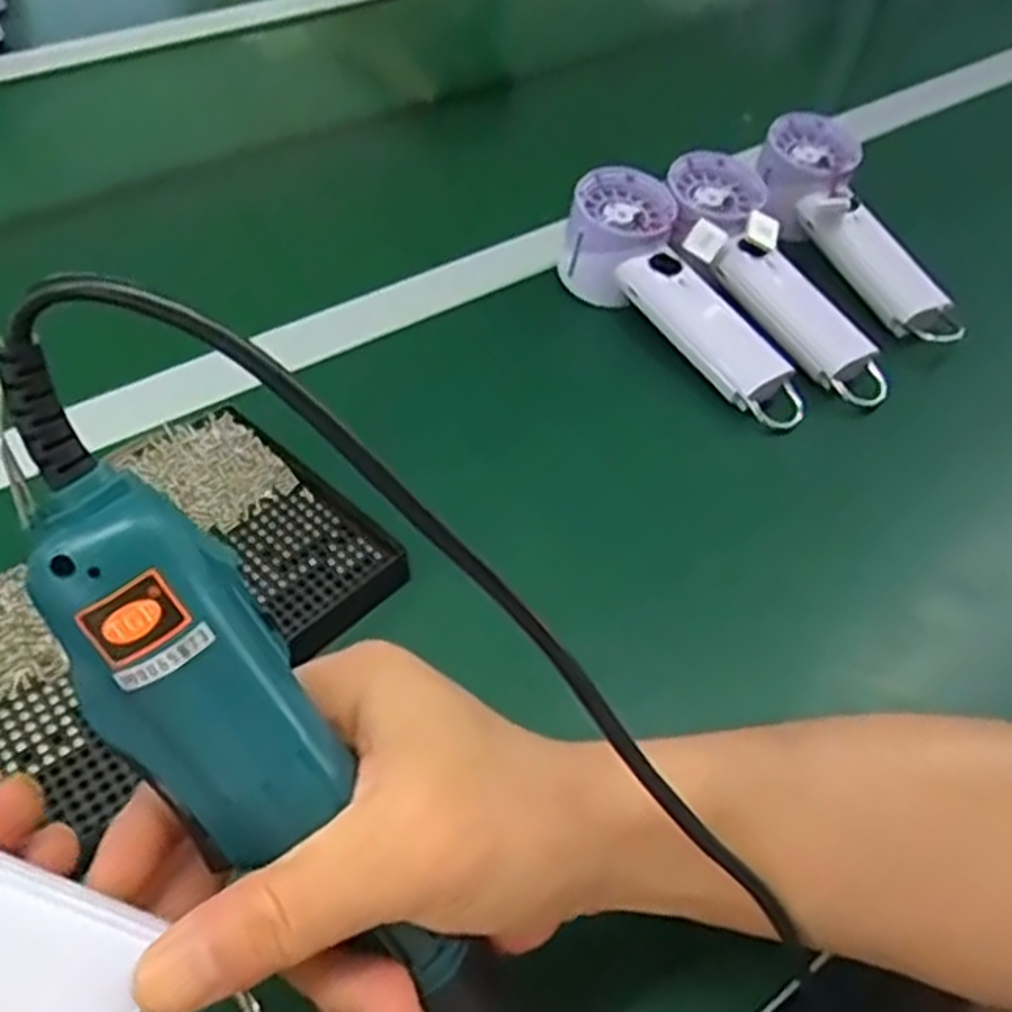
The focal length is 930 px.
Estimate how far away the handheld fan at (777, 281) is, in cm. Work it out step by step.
Edge pixels: (684, 154), (858, 407)
Real size: about 18.7 cm
Size in pixels = sqrt((858 - 684)^2 + (407 - 154)^2) = 307 px
Distance from the camera = focal length * real size / size in pixels = 930 * 18.7 / 307 = 56.6 cm
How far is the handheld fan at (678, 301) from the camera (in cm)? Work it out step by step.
Edge pixels: (564, 239), (804, 403)
Real size: about 17.7 cm
Size in pixels = sqrt((804 - 564)^2 + (403 - 239)^2) = 291 px
Distance from the camera = focal length * real size / size in pixels = 930 * 17.7 / 291 = 56.6 cm
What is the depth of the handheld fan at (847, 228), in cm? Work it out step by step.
Edge pixels: (791, 112), (926, 341)
Real size: about 17.6 cm
Size in pixels = sqrt((926 - 791)^2 + (341 - 112)^2) = 266 px
Distance from the camera = focal length * real size / size in pixels = 930 * 17.6 / 266 = 61.5 cm
